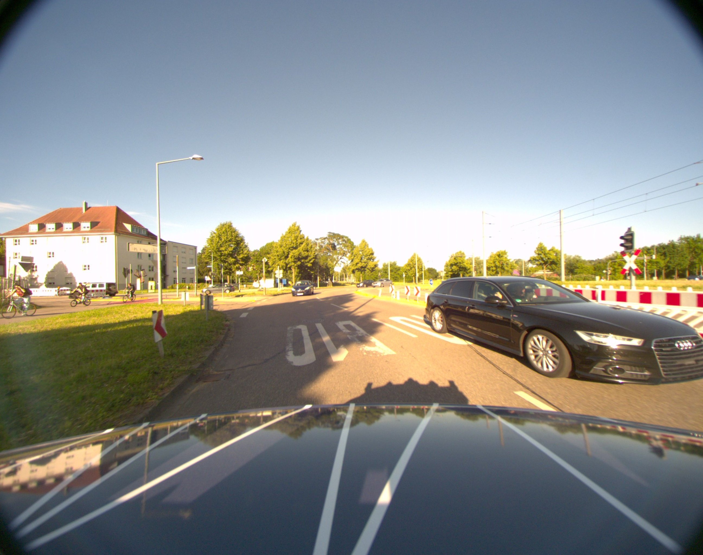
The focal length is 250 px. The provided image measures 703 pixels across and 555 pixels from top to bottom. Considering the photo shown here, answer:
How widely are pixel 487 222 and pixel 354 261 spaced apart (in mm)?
34978

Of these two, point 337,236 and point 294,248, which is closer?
point 294,248

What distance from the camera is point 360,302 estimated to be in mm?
15232

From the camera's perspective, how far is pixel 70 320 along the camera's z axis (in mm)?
10679

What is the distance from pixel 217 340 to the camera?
21.4 ft

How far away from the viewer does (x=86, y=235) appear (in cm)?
4939

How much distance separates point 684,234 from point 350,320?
123027 millimetres

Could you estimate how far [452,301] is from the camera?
5772mm

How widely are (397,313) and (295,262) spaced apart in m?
35.0

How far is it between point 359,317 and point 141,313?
11.3m

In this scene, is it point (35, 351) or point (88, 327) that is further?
point (88, 327)

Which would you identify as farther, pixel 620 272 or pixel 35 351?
pixel 620 272

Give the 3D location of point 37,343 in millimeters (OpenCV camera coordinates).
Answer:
(-8775, 1755, 6874)

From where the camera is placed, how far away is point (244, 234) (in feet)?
142

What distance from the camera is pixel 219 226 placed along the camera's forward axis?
43.1m

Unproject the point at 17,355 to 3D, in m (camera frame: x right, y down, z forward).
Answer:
(-7.81, 1.74, 5.75)

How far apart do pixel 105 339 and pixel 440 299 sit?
923cm

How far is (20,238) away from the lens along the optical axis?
166 ft

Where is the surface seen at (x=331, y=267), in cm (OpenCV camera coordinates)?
(-464, -278, 5408)

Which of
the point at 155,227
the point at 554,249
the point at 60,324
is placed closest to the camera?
the point at 60,324

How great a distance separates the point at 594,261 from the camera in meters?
74.0

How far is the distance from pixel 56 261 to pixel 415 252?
276 feet

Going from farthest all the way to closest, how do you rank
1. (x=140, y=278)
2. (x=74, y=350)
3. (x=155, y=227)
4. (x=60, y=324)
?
(x=140, y=278)
(x=155, y=227)
(x=60, y=324)
(x=74, y=350)
